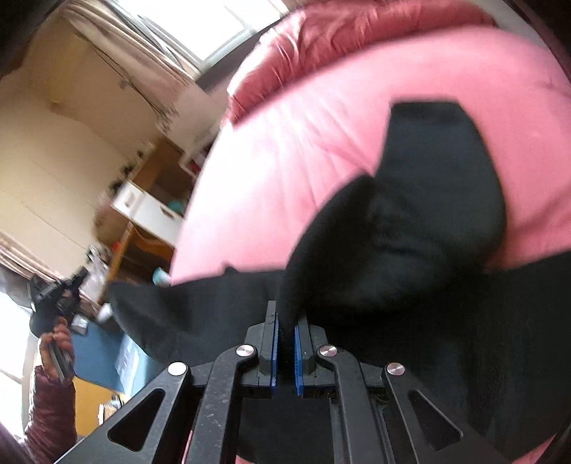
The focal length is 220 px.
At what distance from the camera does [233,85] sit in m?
0.81

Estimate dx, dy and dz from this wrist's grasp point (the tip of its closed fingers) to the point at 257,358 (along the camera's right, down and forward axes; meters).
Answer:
(-0.011, 0.005, -0.055)

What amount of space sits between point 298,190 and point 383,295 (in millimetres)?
229

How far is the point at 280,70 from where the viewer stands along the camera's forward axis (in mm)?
697

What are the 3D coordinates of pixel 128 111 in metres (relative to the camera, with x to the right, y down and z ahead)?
(-1.438, -1.276, 1.352)

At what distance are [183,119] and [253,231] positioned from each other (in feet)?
5.58

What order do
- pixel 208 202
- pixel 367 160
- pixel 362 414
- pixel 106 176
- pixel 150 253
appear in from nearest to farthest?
pixel 362 414 < pixel 367 160 < pixel 208 202 < pixel 150 253 < pixel 106 176

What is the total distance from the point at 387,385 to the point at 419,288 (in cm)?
10.1

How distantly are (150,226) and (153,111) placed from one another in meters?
1.10

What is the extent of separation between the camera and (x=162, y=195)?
6.220 feet

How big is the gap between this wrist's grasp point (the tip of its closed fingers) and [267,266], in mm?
159

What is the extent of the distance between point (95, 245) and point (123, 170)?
2.606 ft

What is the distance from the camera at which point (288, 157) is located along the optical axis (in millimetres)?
400

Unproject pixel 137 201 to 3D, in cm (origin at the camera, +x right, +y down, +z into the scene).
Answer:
(-103.3, -33.8, 128.1)

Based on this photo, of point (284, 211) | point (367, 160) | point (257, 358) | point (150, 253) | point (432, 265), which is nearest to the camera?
point (257, 358)

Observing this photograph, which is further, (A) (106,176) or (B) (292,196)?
(A) (106,176)

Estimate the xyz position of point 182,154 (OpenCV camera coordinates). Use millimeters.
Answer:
(-942, -883, 1762)

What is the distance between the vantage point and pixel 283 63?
0.67m

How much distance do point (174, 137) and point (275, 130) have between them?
1545 mm

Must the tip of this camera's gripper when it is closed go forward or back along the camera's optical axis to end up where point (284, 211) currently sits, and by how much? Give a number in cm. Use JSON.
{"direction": "forward", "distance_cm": 19.2}

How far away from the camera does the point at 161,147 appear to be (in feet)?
5.55

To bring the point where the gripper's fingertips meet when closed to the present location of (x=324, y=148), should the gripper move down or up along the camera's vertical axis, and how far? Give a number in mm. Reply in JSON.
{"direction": "up", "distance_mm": 208}

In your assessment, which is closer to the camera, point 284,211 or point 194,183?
point 284,211

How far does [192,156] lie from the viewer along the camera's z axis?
1523mm

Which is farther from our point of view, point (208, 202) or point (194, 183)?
point (194, 183)

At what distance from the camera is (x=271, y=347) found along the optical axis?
79 mm

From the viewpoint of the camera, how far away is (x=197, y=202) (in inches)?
24.52
